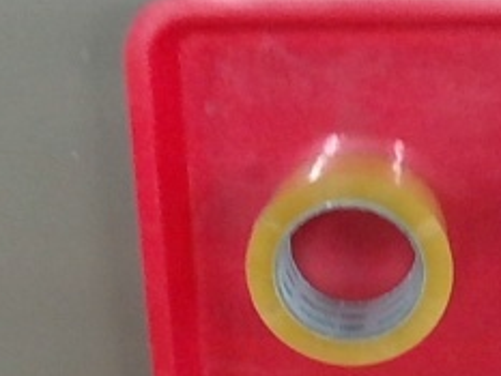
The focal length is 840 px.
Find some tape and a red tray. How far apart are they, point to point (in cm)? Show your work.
Tape: pixel (345, 331), depth ~ 47.1 cm
Red tray: pixel (497, 82), depth ~ 45.5 cm
Offset across the image ~ 16.1 cm
Depth offset = 47.1 - 45.5 = 1.6 cm
Total distance = sqrt(offset across the image**2 + depth offset**2) = sqrt(16.1**2 + 1.6**2) = 16.2 cm
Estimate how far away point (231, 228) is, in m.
0.50
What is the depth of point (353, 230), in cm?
49.3
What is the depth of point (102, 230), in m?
0.51
